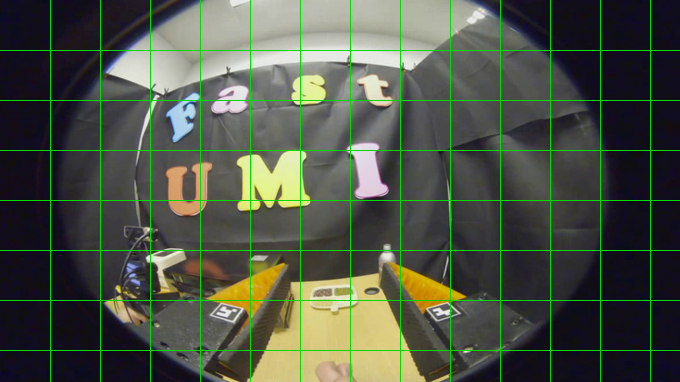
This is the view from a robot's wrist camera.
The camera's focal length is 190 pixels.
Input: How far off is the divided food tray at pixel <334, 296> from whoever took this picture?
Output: Estimated at 54.7 cm.
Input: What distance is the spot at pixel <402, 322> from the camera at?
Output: About 7.8 cm from the camera.
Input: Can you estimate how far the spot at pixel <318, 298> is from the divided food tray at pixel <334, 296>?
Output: Around 5.7 cm, point to point.
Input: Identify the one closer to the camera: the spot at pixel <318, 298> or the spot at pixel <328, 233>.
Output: The nearer one is the spot at pixel <318, 298>.
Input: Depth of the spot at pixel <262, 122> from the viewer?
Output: It's 87.8 cm away.
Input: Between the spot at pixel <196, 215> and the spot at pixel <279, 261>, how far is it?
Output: Roughly 61.7 cm in a straight line.
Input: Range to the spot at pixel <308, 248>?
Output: Approximately 83.2 cm.
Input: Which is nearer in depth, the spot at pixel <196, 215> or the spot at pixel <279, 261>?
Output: Looks like the spot at pixel <279, 261>.
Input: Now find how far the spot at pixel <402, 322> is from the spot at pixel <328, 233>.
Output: Straight line: 79.4 cm.
